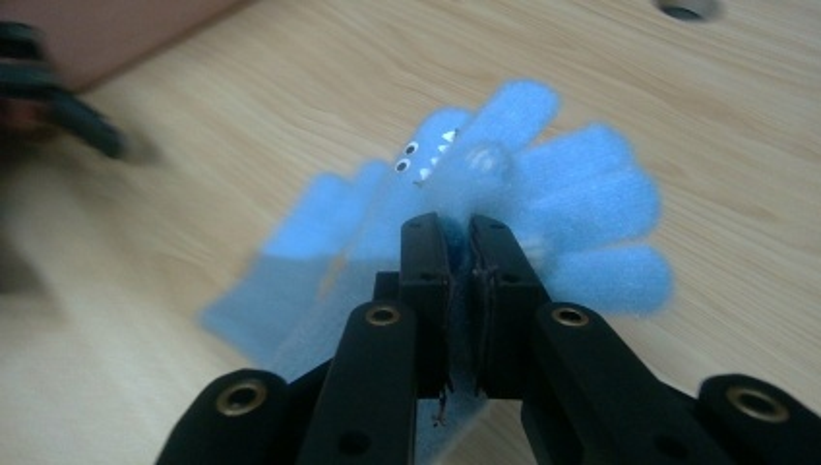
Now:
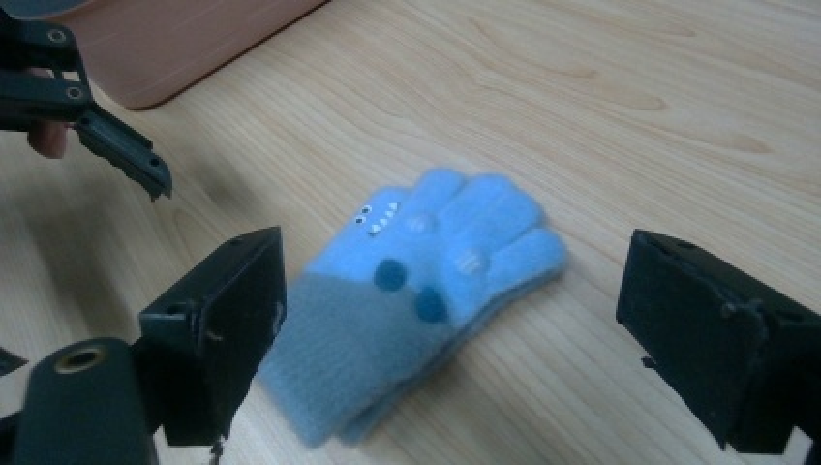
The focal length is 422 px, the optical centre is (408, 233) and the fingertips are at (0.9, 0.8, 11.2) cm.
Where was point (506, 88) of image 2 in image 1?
[420, 87]
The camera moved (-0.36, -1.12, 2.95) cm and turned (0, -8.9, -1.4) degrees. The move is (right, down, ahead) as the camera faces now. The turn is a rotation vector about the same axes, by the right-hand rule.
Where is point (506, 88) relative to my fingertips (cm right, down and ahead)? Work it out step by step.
Match in image 1: (420, 87)
Lens distortion: small
With the camera's turn undone = (420, 87) rotated by (0, 8.9, 1.4) degrees = (490, 86)
Disparity in x = 490 - 506 = -16 px
Pixels from centre = 490 - 408 = 82 px
Depth = (focal length · move right - pixels from centre · move ahead) / disparity = (422 · (-0.36) - 82 · 2.95) / (-16) = (-151.92 - 241.9) / (-16) = -393.82 / (-16) = 24.6 cm
Right of the camera = (x - centre x) · depth / focal length = (506 - 408) · 24.6 / 422 = 5.7 cm
Down from the camera = (y - centre y) · depth / focal length = (88 - 233) · 24.6 / 422 = -8.5 cm
Offset = (right, down, depth) - fingertips = (5.7, -8.5, 24.6) - (0.9, 0.8, 11.2) = (4.8, -9.3, 13.4) cm
Between the fingers? no
